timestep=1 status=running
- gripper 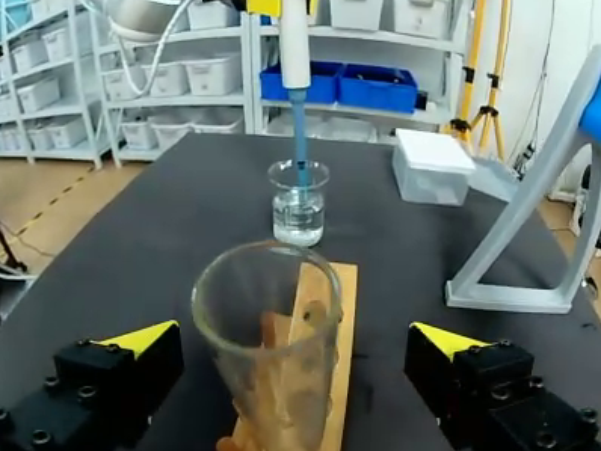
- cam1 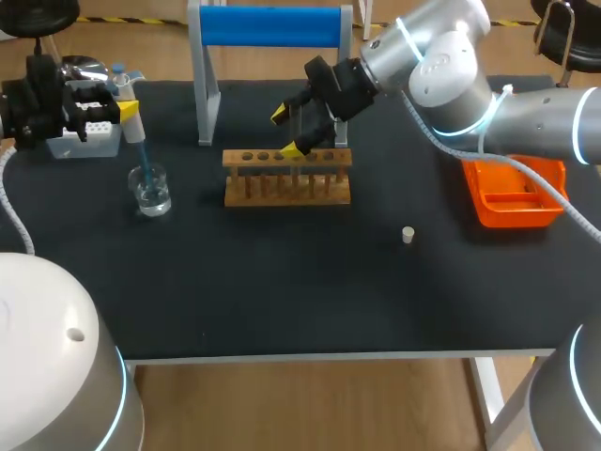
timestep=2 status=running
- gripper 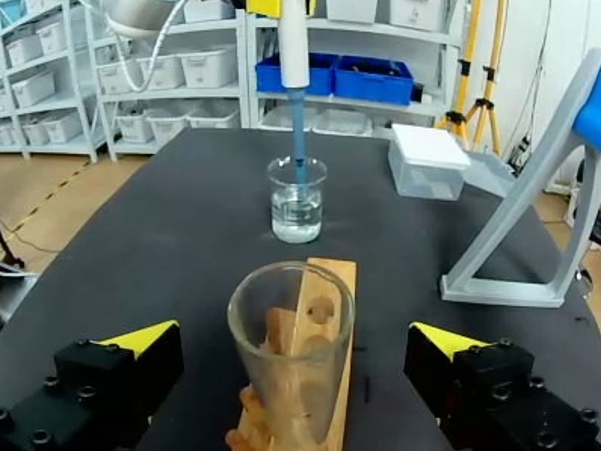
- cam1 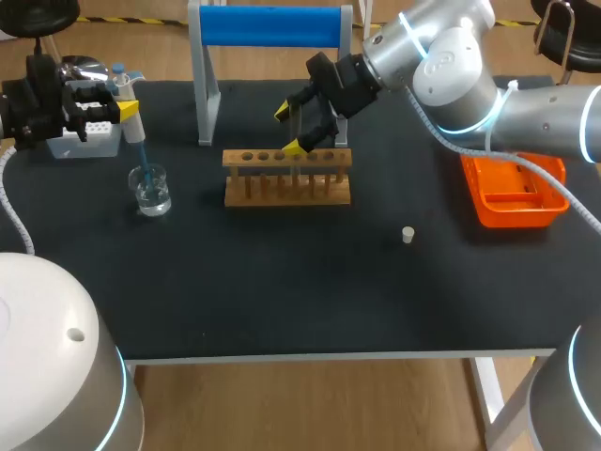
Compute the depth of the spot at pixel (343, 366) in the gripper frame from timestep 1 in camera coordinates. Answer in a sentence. From the lens, the spot at pixel (343, 366) in the gripper frame from timestep 1 is about 16 centimetres away.
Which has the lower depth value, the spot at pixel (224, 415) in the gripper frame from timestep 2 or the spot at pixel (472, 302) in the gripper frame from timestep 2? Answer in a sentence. In the comparison between the spot at pixel (224, 415) in the gripper frame from timestep 2 and the spot at pixel (472, 302) in the gripper frame from timestep 2, the closer to the camera is the spot at pixel (224, 415) in the gripper frame from timestep 2.
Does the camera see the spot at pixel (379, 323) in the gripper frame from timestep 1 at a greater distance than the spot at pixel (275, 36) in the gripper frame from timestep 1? no
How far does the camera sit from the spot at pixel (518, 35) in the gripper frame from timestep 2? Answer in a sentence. In camera coordinates, the spot at pixel (518, 35) in the gripper frame from timestep 2 has a depth of 155 centimetres.
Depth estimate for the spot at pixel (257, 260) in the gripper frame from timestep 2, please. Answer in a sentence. The distance from the camera to the spot at pixel (257, 260) in the gripper frame from timestep 2 comes out to 35 centimetres.
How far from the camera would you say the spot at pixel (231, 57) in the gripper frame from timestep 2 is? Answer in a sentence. Judging by eye, the spot at pixel (231, 57) in the gripper frame from timestep 2 is 174 centimetres from the camera.
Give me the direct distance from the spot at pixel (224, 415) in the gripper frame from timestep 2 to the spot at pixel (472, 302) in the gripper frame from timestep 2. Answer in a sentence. The spot at pixel (224, 415) in the gripper frame from timestep 2 and the spot at pixel (472, 302) in the gripper frame from timestep 2 sit about 26 centimetres from each other.
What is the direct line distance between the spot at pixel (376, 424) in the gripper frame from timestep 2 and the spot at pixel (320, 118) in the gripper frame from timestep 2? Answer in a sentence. The distance of the spot at pixel (376, 424) in the gripper frame from timestep 2 from the spot at pixel (320, 118) in the gripper frame from timestep 2 is about 193 centimetres.
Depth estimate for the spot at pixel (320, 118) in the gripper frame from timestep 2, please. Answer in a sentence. Looking through the camera, the spot at pixel (320, 118) in the gripper frame from timestep 2 is about 195 centimetres away.
